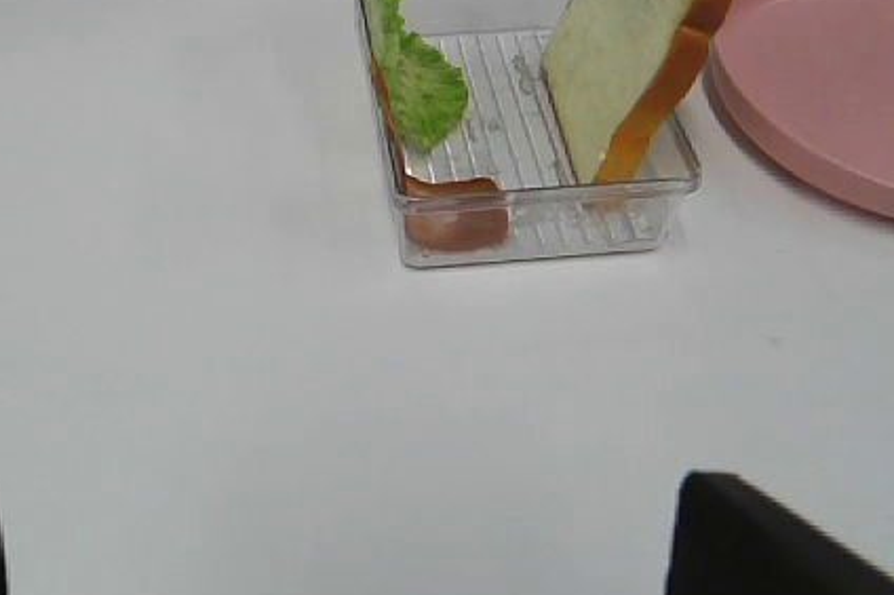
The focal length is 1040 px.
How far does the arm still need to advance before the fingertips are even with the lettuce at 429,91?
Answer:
Roughly 15.9 inches ahead of the tips.
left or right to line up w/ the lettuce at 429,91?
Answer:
From what I can see, right.
